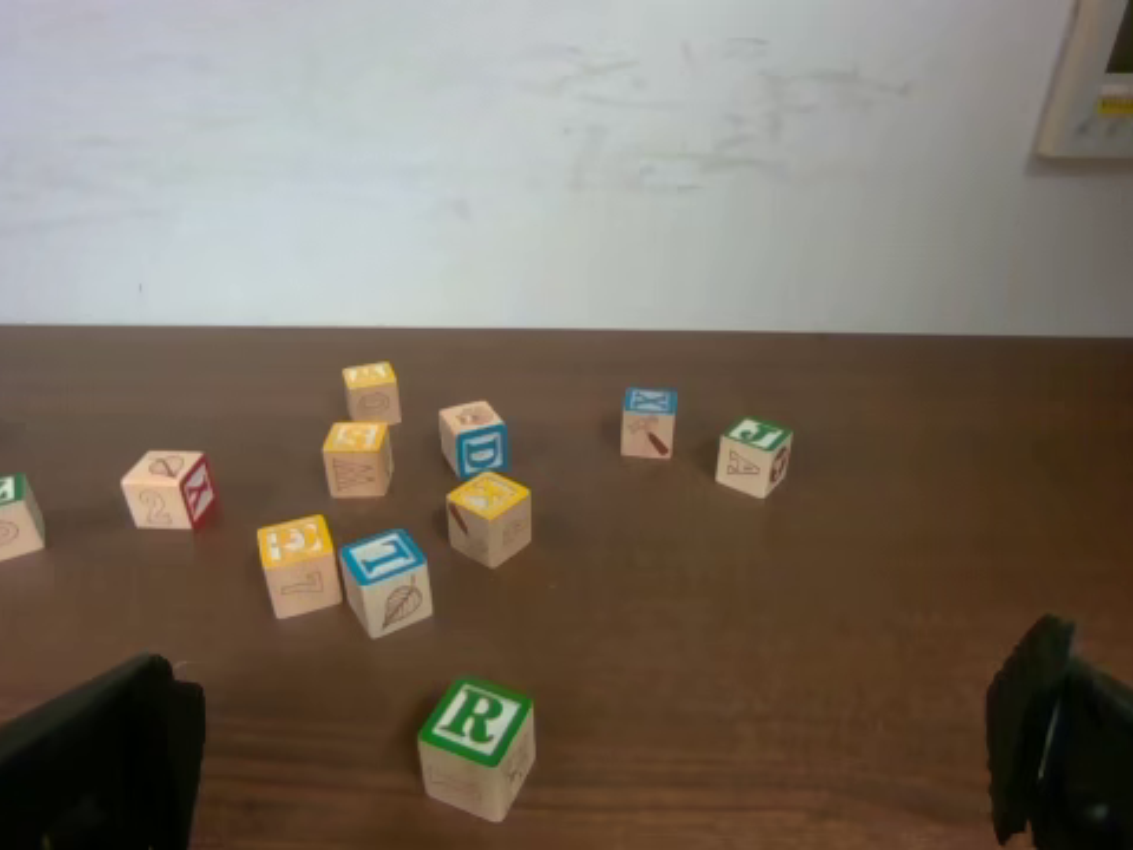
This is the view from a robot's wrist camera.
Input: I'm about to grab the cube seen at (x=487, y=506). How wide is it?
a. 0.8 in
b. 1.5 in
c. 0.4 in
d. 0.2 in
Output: b. 1.5 in
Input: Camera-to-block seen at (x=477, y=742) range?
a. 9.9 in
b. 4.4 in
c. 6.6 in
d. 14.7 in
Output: a. 9.9 in
